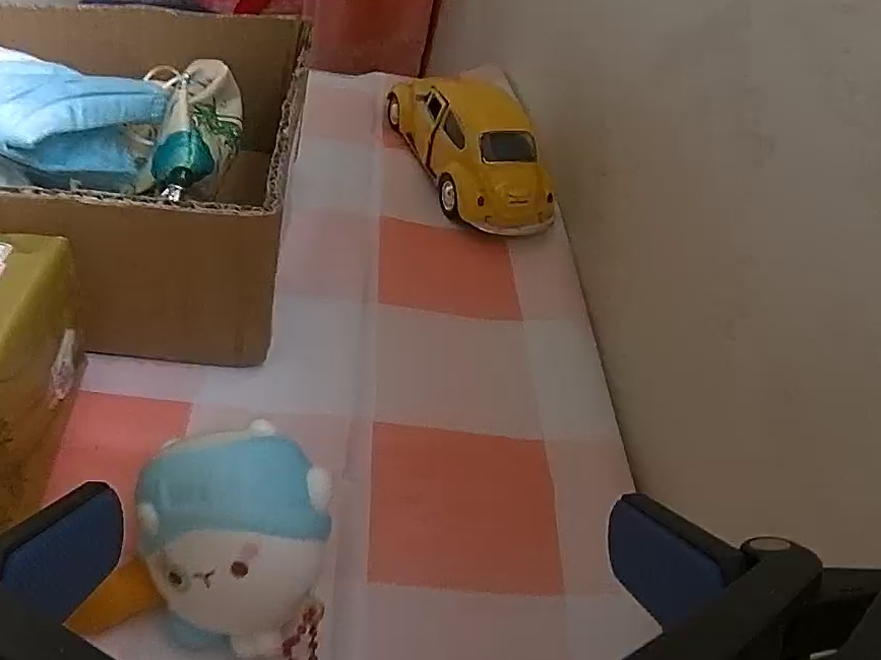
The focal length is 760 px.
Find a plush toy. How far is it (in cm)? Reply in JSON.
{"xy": [232, 542], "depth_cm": 15.4}
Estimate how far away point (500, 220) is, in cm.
30.9
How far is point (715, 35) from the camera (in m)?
0.208
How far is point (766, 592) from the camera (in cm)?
7.6
